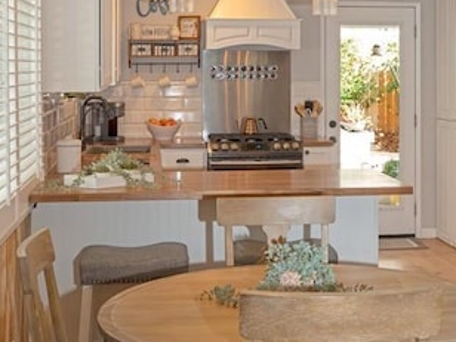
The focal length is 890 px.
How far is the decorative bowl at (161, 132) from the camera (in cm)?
700.8
